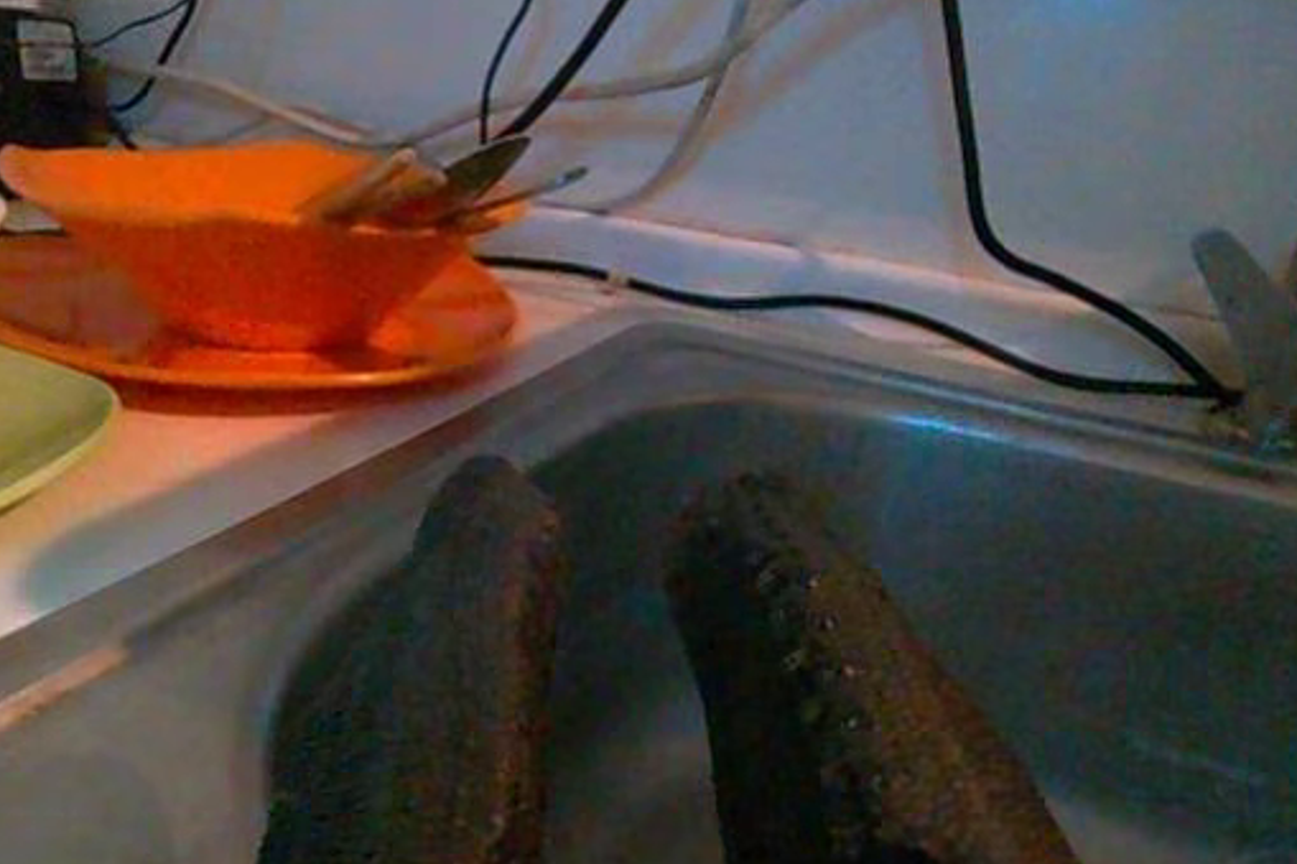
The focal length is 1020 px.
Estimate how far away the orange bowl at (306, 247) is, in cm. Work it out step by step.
Physical size ~ 12.8 cm
Edges: (85, 247), (465, 247)
Size in the image = 465 - 85 = 380 px
Distance from the camera = focal length * physical size / size in the image = 1020 * 12.8 / 380 = 34.4 cm
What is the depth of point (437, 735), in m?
0.064
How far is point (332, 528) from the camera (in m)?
0.266
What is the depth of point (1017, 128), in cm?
44.3
